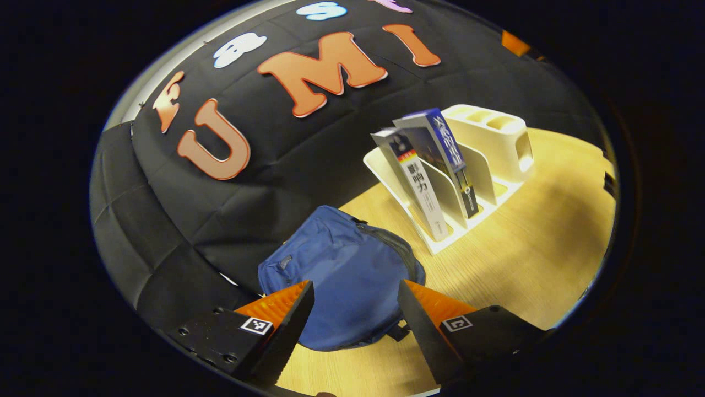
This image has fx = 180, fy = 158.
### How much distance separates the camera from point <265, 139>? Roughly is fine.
0.51 m

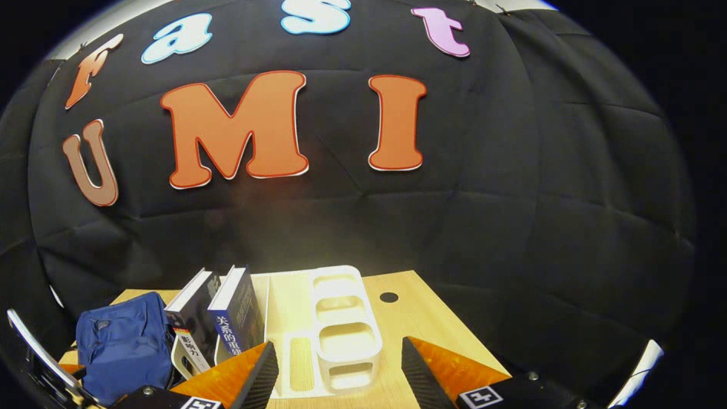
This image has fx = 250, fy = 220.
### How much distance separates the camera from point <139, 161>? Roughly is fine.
0.44 m

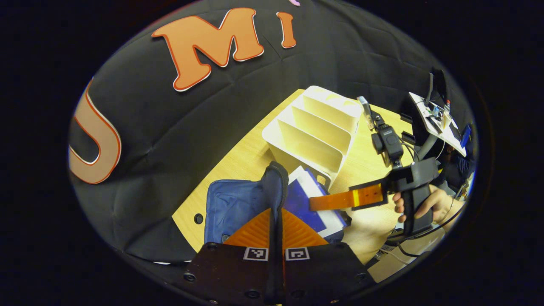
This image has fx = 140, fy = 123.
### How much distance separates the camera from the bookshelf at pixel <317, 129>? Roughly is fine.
0.45 m

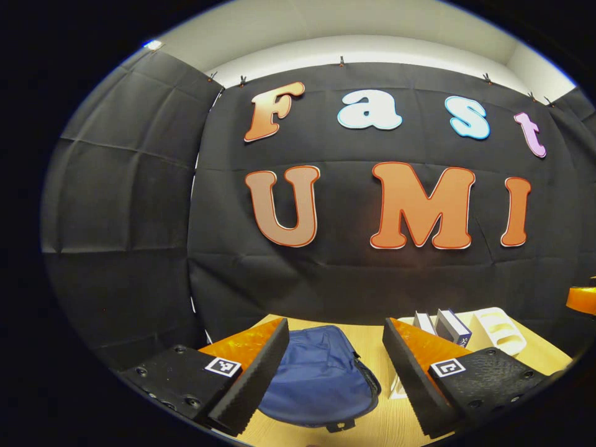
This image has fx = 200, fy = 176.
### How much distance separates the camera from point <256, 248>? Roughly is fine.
0.79 m

